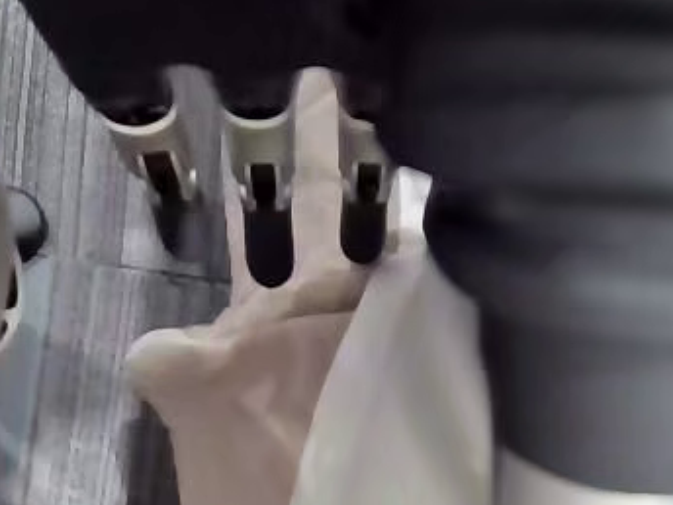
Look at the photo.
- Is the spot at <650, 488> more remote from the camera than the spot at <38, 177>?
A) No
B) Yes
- A) No
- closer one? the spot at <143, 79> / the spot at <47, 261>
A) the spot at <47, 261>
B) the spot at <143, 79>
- B) the spot at <143, 79>
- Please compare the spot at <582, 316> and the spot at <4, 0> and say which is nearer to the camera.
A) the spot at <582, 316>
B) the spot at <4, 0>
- A) the spot at <582, 316>
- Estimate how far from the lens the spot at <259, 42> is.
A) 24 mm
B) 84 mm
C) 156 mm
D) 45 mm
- B) 84 mm
